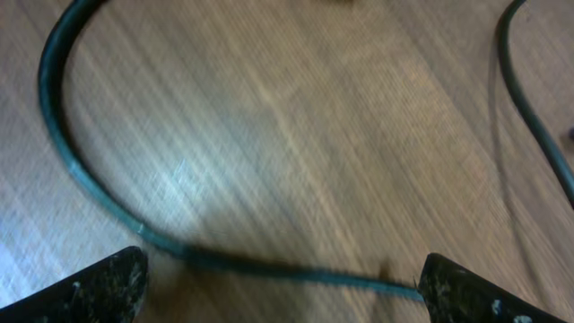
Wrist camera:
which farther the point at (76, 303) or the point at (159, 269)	the point at (159, 269)
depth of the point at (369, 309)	0.122 m
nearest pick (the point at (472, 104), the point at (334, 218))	the point at (334, 218)
